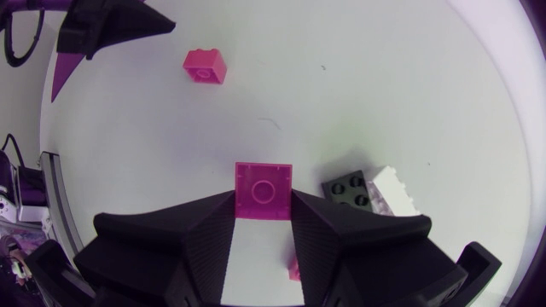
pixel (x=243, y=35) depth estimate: 19.2 centimetres
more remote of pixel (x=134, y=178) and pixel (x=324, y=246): pixel (x=134, y=178)
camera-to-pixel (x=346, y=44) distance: 18.3 centimetres
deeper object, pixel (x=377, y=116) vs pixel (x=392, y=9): pixel (x=392, y=9)
